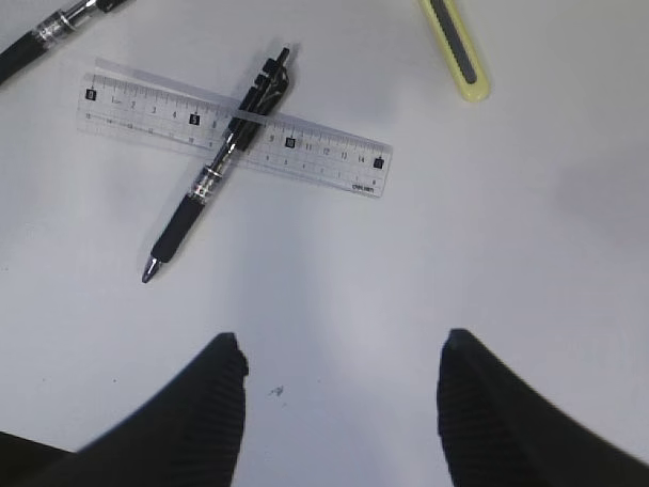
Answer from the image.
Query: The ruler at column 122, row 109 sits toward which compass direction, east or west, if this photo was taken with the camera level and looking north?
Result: West
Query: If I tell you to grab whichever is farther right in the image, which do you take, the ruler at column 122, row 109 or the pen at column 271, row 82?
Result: The pen
